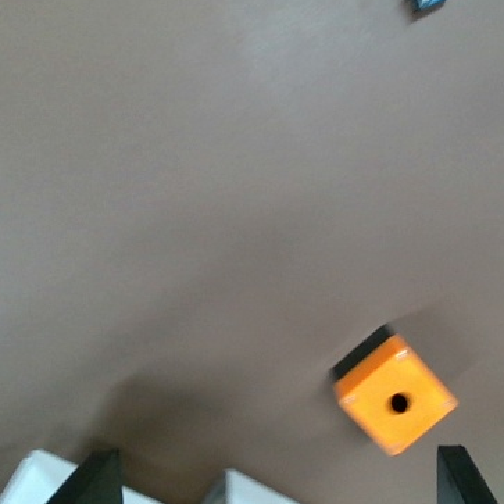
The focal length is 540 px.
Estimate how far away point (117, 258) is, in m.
0.468
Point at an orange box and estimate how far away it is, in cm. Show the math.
Position in the image: (389, 392)
Opposite edges: (352, 350), (425, 433)
Span in pixels = sqrt((425 - 352)^2 + (433 - 350)^2) = 111 px
Actual span ≈ 9.9 cm
Distance = focal length * actual span / span in pixels = 540 * 9.9 / 111 = 48.2 cm
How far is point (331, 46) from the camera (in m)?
0.449
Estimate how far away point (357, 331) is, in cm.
51.4
